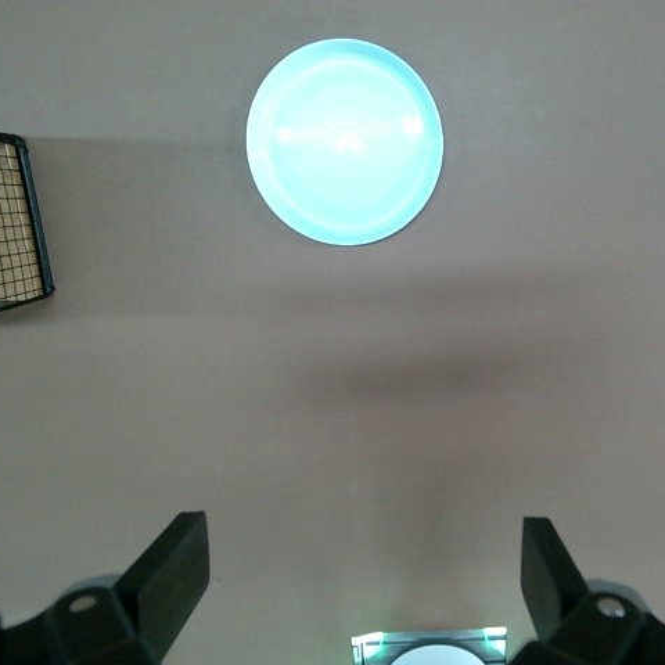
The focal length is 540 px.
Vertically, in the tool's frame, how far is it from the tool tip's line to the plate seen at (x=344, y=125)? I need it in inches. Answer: up: 8.6 in
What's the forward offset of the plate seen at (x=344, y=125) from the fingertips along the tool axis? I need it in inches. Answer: 14.8 in
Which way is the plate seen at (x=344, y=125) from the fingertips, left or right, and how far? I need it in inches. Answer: left: 1.7 in
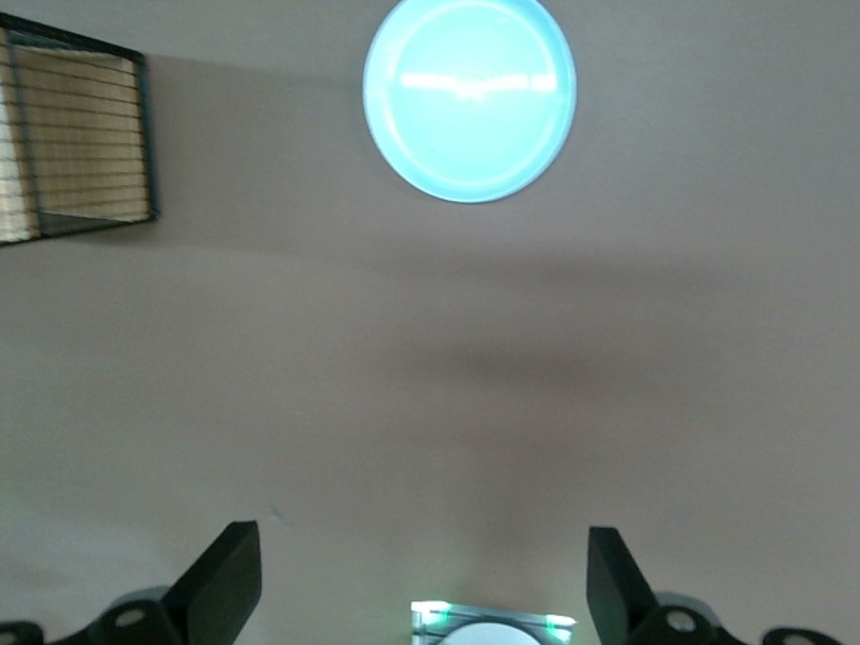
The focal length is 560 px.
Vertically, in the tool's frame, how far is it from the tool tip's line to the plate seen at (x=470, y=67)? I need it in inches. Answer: up: 10.2 in
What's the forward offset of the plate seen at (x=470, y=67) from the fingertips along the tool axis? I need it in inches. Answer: 14.3 in
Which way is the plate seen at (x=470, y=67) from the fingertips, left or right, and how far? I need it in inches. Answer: right: 0.7 in
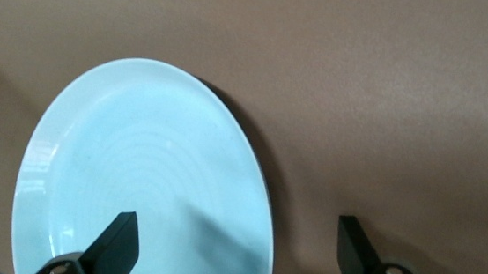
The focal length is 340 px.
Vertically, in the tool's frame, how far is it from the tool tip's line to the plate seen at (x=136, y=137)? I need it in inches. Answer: up: 1.3 in
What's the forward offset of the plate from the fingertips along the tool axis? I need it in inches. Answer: 1.7 in
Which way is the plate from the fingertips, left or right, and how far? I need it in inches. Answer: left: 2.5 in
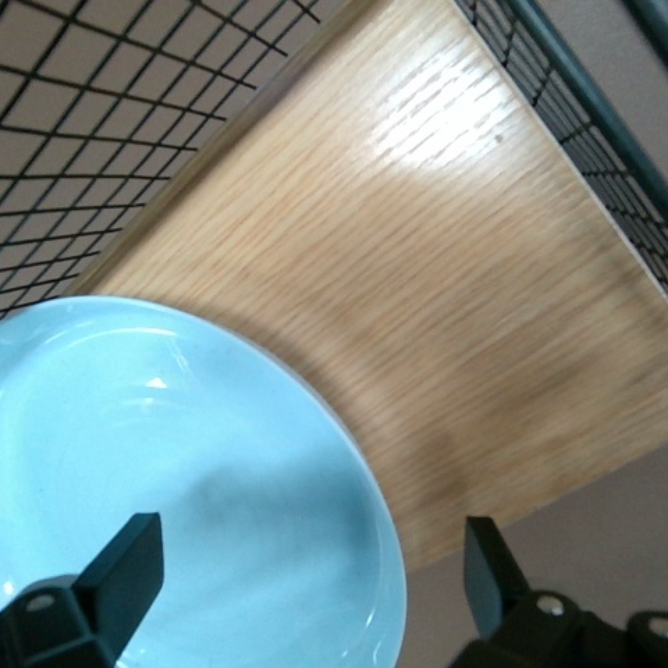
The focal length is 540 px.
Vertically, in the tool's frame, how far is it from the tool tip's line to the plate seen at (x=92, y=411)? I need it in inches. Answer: up: 1.1 in
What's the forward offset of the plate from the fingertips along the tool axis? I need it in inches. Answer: 1.4 in
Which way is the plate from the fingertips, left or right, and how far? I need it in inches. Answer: left: 3.3 in
